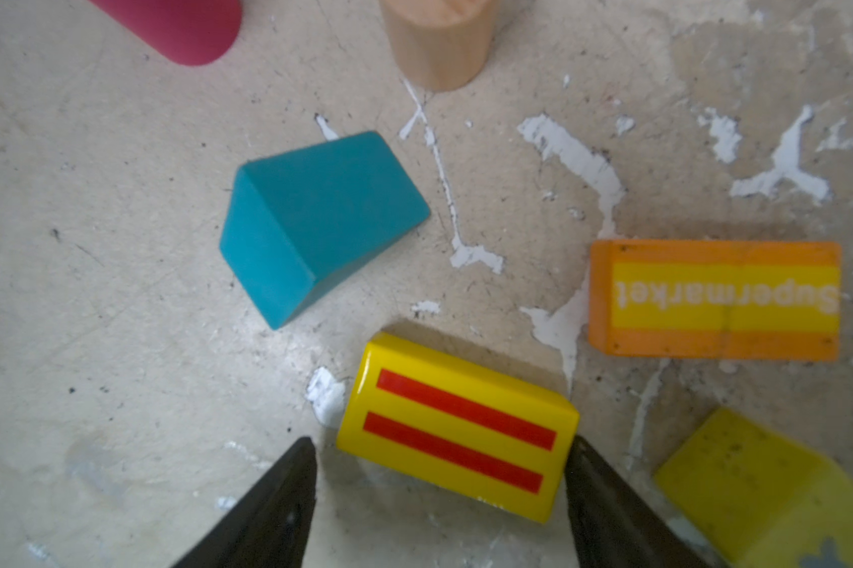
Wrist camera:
Which vertical direction in the image is the yellow striped block at [458, 430] from the orange block at [715, 299]? Answer up or down.
down
With the orange block at [715, 299] as the goal, is the required motion of the yellow striped block at [458, 430] to the left or to the right in the image?
right
